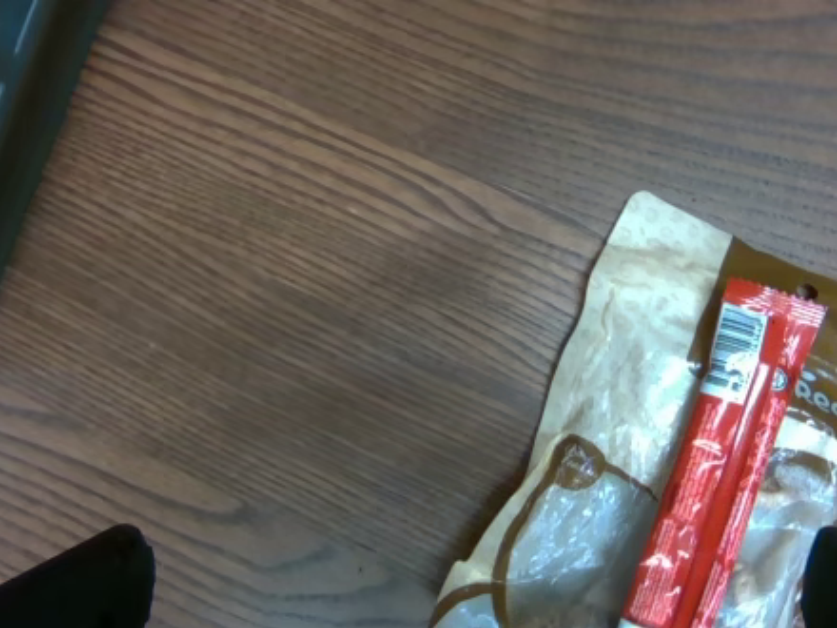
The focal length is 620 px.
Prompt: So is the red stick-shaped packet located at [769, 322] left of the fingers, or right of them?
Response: right

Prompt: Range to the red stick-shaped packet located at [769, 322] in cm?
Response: about 21.2 cm

